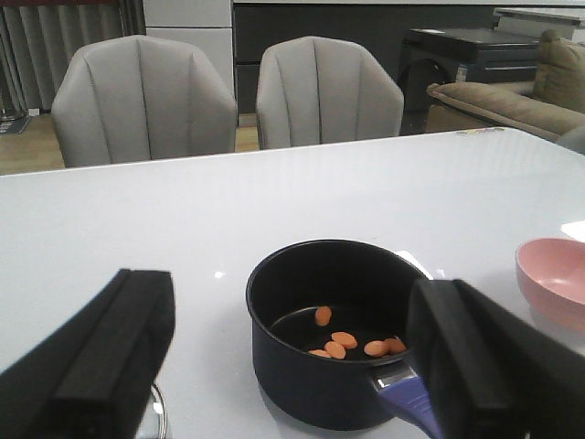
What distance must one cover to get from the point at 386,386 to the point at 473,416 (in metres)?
0.267

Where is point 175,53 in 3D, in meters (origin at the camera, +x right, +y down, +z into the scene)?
(-0.326, -0.405, 1.253)

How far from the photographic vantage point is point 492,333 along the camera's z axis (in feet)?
0.275

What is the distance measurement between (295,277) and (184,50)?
0.986m

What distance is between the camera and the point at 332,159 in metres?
0.904

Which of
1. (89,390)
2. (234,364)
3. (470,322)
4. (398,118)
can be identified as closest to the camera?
(89,390)

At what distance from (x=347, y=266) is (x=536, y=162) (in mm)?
642

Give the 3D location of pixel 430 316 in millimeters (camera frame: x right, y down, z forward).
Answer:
(28, 24, 93)

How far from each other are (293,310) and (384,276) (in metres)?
0.106

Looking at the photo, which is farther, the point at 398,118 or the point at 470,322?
the point at 398,118

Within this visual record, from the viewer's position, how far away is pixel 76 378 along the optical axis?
2.77 inches

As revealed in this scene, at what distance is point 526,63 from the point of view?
185.9 centimetres

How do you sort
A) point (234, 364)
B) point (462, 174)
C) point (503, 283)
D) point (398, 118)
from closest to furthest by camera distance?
point (234, 364)
point (503, 283)
point (462, 174)
point (398, 118)

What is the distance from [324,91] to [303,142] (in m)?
0.169

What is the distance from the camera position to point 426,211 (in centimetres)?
71.5

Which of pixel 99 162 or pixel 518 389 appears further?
pixel 99 162

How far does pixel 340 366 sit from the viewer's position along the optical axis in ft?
1.062

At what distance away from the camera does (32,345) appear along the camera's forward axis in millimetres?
445

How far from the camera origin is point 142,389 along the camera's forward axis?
0.083m

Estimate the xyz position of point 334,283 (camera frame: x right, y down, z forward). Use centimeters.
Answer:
(4.4, 8.9, 47.8)

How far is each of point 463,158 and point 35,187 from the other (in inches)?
31.46

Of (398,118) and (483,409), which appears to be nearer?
(483,409)

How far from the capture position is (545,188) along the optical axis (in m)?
0.803
